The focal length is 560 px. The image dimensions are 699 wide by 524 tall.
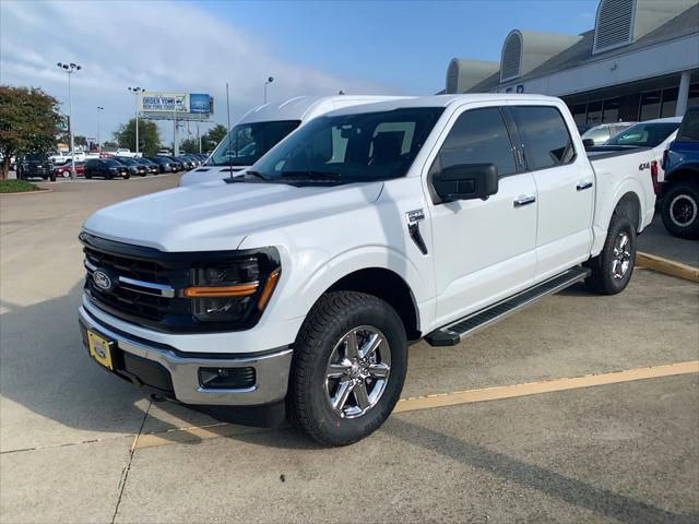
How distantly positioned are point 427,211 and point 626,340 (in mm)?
2461

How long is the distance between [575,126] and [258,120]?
17.6ft

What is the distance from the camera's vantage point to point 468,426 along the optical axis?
10.9 ft

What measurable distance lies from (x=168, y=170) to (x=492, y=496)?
52.8m

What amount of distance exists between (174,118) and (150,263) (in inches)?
3226

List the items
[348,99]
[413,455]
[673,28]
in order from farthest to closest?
[673,28] → [348,99] → [413,455]

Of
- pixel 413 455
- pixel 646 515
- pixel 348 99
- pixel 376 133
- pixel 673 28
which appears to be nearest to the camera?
pixel 646 515

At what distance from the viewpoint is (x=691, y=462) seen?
2949 mm

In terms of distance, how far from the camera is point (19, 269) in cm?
777

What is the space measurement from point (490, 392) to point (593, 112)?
33.5 metres

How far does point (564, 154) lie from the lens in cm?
483

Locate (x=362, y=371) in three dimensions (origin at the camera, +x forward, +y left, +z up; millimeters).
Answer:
(3119, -70, -612)

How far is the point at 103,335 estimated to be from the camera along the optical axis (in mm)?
3051

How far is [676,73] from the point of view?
76.3 ft

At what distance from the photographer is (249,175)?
420 cm

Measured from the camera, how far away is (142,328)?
9.38 feet

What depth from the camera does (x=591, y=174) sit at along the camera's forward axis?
501 centimetres

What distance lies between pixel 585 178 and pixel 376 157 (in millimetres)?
2244

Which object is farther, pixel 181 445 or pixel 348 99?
pixel 348 99

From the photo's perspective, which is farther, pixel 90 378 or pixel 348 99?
pixel 348 99

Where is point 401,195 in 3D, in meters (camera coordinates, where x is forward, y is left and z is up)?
(3.29, -0.30, 0.39)

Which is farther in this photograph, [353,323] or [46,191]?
[46,191]

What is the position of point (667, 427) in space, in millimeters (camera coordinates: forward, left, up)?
(3293, -1874, -974)
